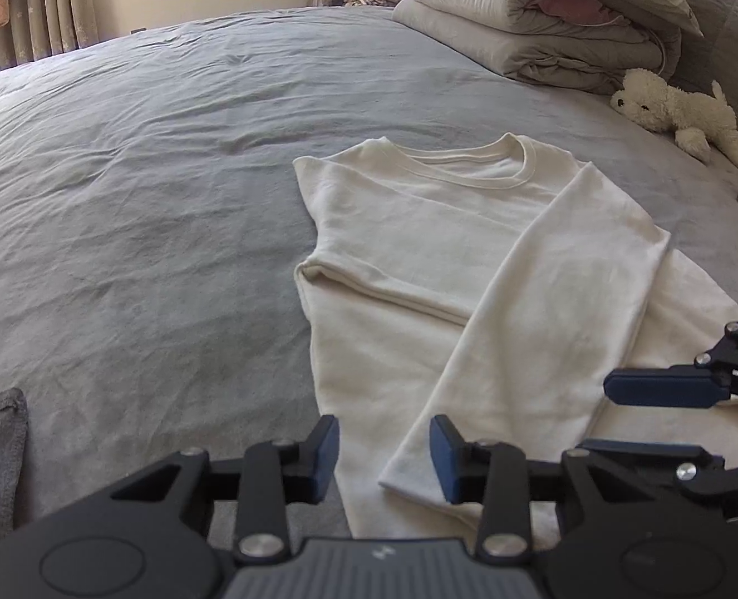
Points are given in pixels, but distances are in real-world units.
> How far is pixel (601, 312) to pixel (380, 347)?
0.147 metres
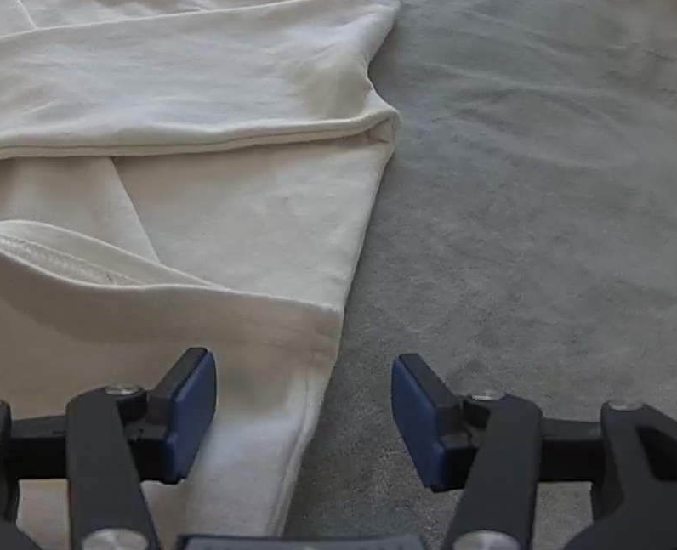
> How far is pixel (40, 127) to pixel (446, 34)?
0.228 metres
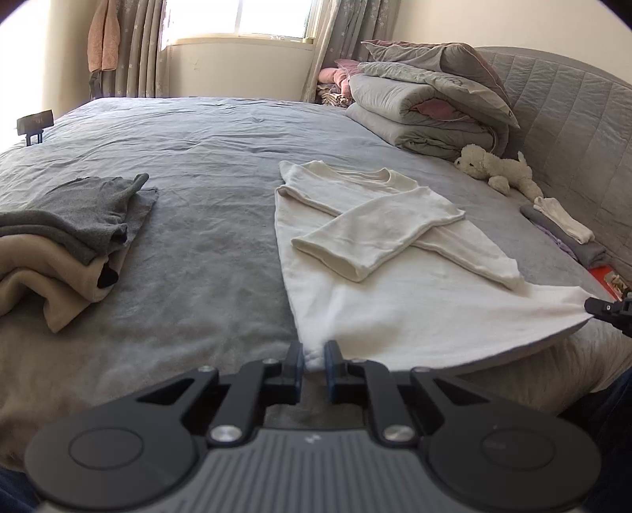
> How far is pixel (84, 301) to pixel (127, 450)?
0.210 metres
